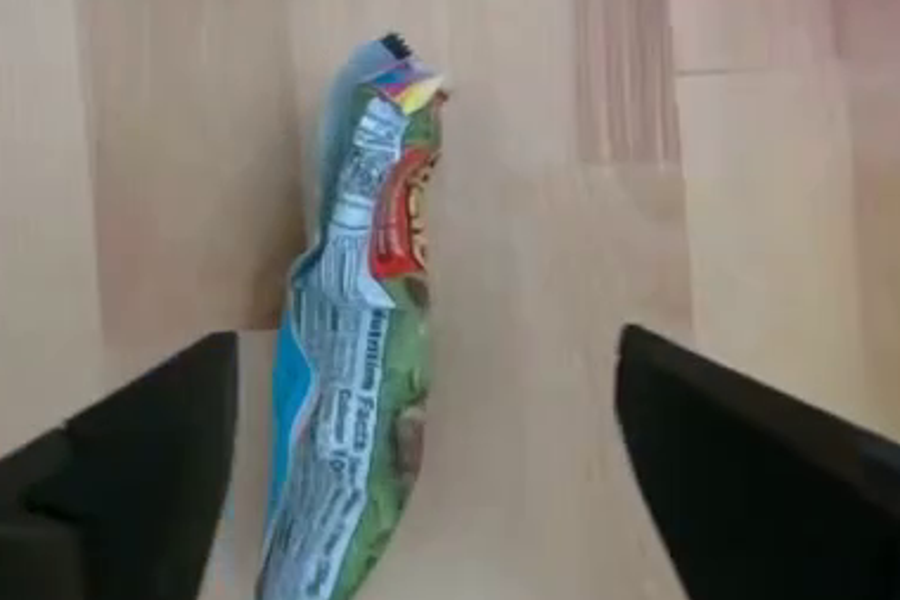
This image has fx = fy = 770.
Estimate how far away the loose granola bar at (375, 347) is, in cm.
14.4
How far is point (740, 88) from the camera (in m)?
0.188
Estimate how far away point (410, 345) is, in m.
0.145
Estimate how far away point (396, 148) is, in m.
0.144
